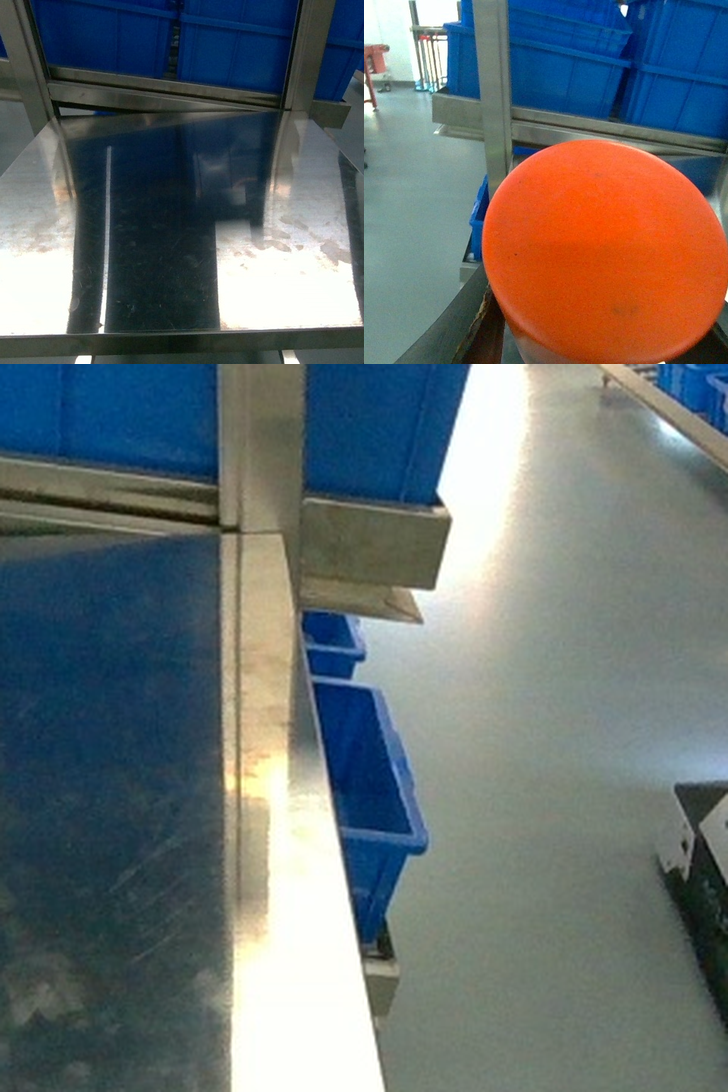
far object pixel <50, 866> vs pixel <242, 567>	Pixel <242, 567>
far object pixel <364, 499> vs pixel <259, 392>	Pixel <364, 499>
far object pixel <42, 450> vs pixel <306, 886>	Pixel <42, 450>
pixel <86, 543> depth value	29 in
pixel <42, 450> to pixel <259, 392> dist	8 in
